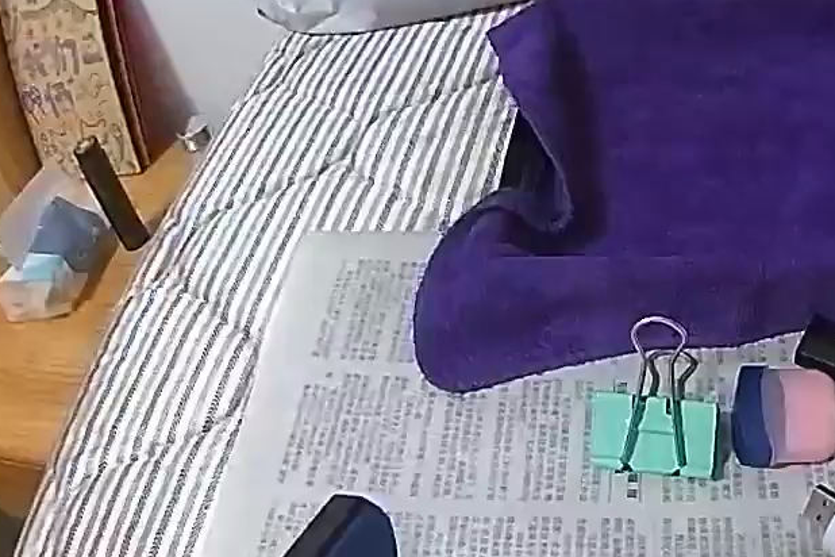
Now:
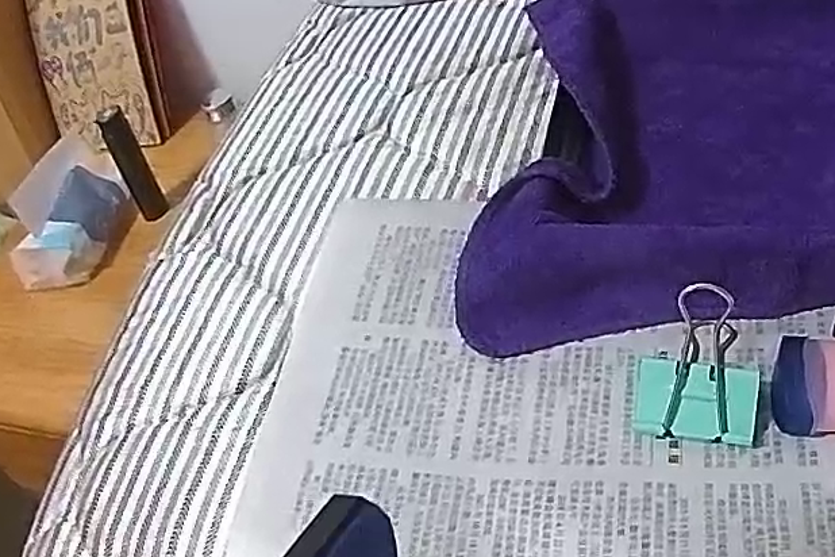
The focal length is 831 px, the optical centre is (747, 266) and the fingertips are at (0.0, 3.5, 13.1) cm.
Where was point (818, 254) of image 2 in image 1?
[778, 281]
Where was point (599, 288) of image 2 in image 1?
[557, 320]
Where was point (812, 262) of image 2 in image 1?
[771, 289]
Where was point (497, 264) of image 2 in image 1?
[455, 298]
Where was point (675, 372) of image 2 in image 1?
[631, 406]
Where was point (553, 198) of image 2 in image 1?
[510, 229]
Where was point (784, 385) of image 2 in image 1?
[743, 416]
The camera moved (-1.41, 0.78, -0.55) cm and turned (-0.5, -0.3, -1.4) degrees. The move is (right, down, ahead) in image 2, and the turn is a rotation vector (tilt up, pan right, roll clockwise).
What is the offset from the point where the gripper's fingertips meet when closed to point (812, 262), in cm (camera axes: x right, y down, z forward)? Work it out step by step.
In image 1: (771, 289)
Lens distortion: small
Corrected for the turn = (771, 289) rotated by (0.5, 0.3, 1.4) degrees = (775, 282)
Disparity in x = 775 - 812 = -37 px
Pixels from centre = 775 - 747 = 28 px
Depth = (focal length * move right - pixels from centre * move ahead) / disparity = (831 * (-1.41) - 28 * (-0.55)) / (-37) = (-1171.71 - (-15.4)) / (-37) = -1156.31 / (-37) = 31.3 cm
Right of the camera = (x - centre x) * depth / focal length = (812 - 747) * 31.3 / 831 = 2.4 cm
Down from the camera = (y - centre y) * depth / focal length = (262 - 266) * 31.3 / 831 = -0.2 cm
From the fingertips = (right, down, depth) - fingertips = (2.4, -0.2, 31.3) - (0.0, 3.5, 13.1) = (2.4, -3.7, 18.2) cm
If I closed now, would that point be between the fingertips? no
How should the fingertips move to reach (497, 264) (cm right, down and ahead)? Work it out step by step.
In image 1: (455, 298)
Lens distortion: too large to triangulate
Estimated depth ~ 29.4 cm
Right of the camera ~ -9.1 cm
Down from the camera ~ -0.1 cm
From the fingertips = (right, down, depth) - fingertips = (-9.1, -0.1, 29.4) - (0.0, 3.5, 13.1) = (-9.1, -3.6, 16.3) cm
If I closed now, would that point be between the fingertips? no
